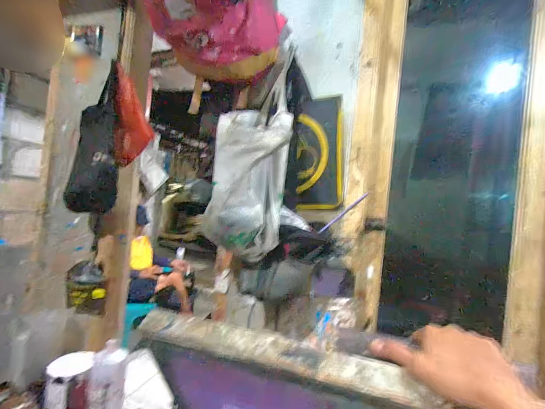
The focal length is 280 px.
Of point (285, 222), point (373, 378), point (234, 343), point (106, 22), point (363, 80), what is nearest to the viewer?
point (373, 378)

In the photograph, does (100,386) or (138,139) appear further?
(138,139)

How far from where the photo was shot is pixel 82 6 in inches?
36.29

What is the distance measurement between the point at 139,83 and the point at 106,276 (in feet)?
2.280

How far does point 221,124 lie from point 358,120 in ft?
1.121

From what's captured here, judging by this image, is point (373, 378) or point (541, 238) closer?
point (373, 378)

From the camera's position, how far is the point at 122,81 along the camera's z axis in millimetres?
941

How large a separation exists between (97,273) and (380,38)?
108.4 centimetres

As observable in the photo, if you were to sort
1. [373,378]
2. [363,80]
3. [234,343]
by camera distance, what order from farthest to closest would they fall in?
[363,80] → [234,343] → [373,378]

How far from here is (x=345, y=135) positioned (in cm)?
68.7

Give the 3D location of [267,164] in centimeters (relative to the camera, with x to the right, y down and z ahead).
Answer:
(-1.0, -8.7, 59.9)

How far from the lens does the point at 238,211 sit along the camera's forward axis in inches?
21.23

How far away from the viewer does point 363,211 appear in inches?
27.26

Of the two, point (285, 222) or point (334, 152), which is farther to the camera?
point (334, 152)

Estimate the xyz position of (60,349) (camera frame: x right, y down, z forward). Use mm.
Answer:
(-668, 457, 866)

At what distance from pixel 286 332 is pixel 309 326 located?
0.059 metres

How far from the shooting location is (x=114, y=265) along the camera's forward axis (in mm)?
961

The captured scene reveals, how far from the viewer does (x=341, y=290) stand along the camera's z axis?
0.697 m

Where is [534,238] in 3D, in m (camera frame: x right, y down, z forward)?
(0.595, 0.077, 0.625)

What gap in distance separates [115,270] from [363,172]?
869 mm

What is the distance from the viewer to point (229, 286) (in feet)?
2.611

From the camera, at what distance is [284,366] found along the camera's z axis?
1.127ft

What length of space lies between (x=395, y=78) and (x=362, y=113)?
0.548 feet
